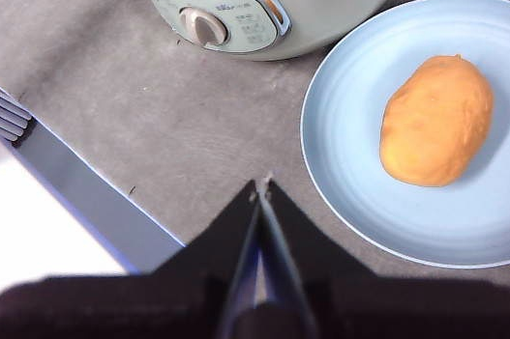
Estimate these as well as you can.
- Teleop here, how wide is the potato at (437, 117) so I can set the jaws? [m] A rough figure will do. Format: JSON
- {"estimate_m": 0.06}
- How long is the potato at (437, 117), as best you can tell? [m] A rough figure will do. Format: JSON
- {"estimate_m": 0.09}
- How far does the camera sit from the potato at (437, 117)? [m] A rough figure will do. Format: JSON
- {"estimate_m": 0.26}
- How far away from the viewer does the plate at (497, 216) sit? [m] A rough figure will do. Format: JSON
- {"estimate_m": 0.28}
